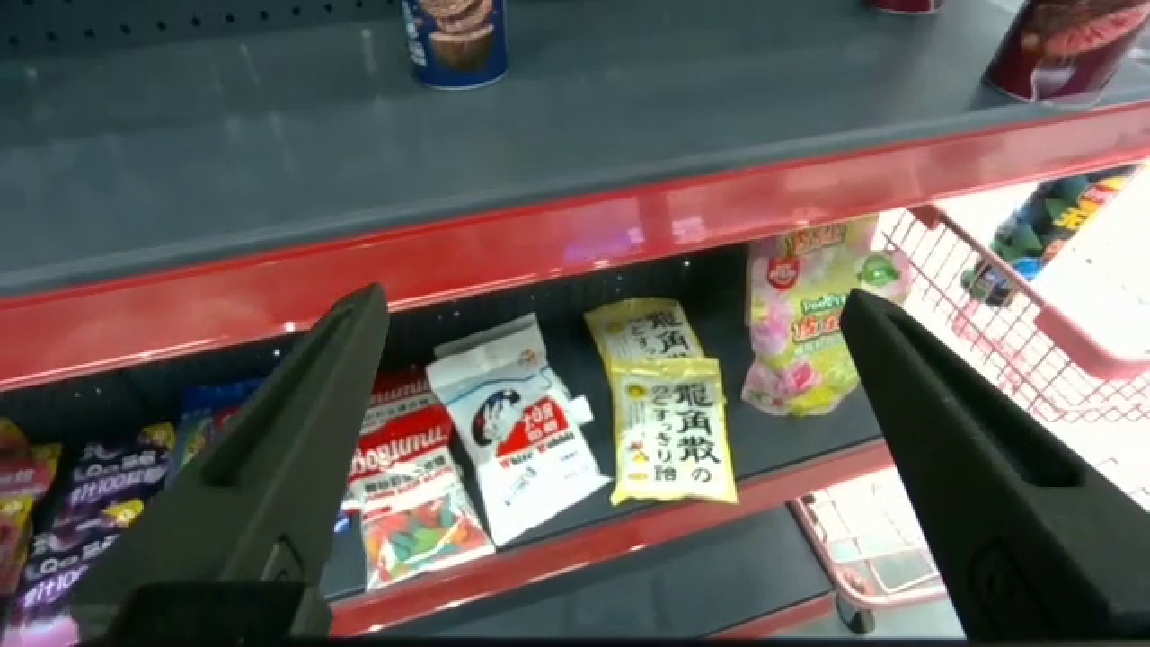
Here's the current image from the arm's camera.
Is the width of the snack bags at (665, 423) above 28 centimeters? True or false?
False.
